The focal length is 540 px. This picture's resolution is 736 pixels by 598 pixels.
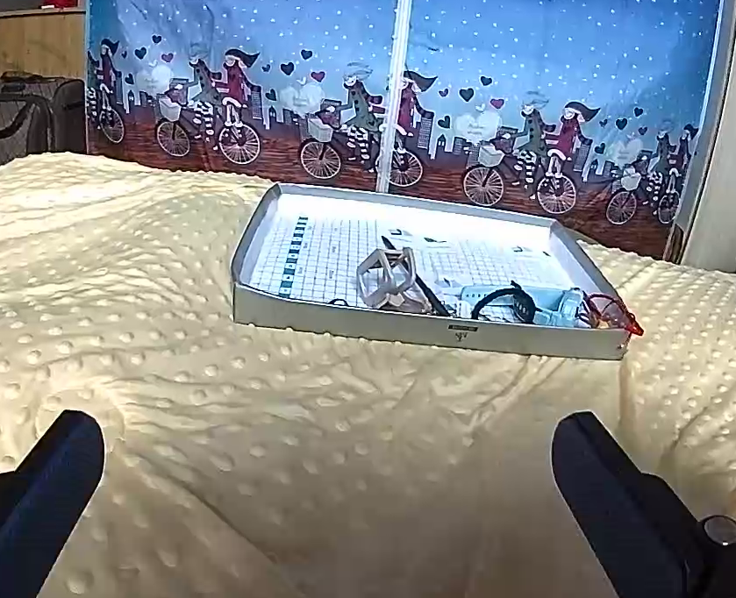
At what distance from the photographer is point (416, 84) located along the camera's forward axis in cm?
107.2

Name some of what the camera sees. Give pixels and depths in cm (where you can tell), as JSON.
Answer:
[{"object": "pale geometric frame stand", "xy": [388, 277], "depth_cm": 43.4}, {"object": "light blue box", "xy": [557, 306], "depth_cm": 48.9}, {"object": "yellow dotted blanket", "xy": [250, 486], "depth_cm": 25.9}, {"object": "shallow grey tray", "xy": [338, 319], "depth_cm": 42.1}, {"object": "black bracelet", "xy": [504, 302]}]

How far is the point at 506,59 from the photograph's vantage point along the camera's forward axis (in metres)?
1.04

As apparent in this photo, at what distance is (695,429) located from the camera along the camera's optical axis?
0.37m

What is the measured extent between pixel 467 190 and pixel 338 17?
18.72 inches

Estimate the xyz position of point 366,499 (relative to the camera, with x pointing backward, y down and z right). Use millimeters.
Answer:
(-281, 109, 0)

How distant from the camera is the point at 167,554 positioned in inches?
7.77

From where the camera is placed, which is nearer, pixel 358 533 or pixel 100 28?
pixel 358 533

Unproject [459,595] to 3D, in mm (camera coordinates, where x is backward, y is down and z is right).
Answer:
(-230, 143, 46)

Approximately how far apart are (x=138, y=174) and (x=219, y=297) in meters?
0.33

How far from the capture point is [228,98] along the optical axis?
113.1 cm

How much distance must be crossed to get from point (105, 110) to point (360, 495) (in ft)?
4.12

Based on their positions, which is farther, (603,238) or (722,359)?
(603,238)

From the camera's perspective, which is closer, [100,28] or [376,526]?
[376,526]

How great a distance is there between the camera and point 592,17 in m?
0.98

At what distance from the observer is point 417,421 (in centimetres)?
35.2

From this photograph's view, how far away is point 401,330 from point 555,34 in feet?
2.96

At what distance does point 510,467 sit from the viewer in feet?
1.06
